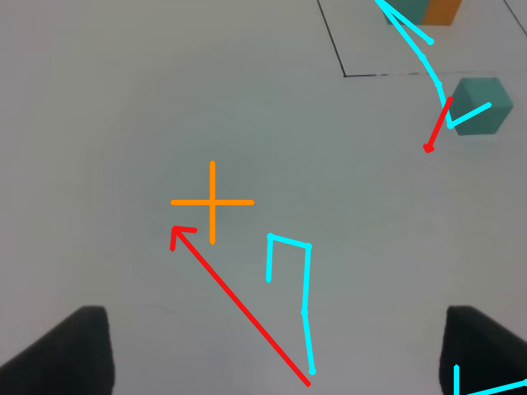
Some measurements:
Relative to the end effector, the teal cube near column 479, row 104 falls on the right.
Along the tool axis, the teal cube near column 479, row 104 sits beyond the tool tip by 337 mm.
